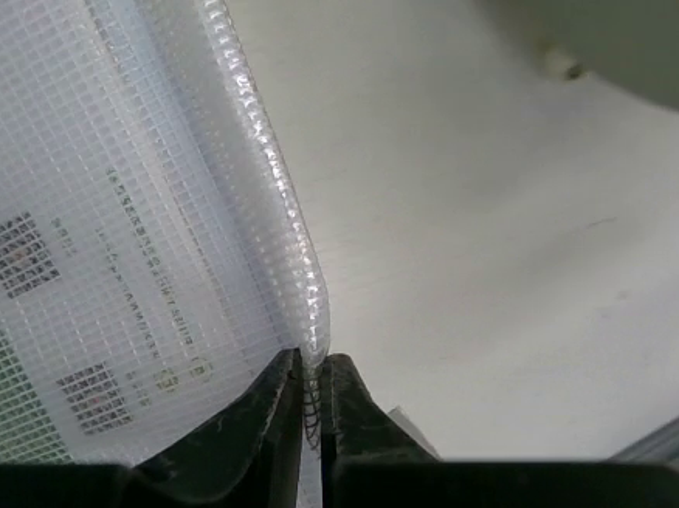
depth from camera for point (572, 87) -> Approx. 0.304 m
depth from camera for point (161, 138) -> Approx. 0.142 m
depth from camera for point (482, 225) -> Approx. 0.295 m
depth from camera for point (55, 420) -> Approx. 0.156 m
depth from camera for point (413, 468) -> Approx. 0.034 m
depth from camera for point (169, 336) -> Approx. 0.152 m
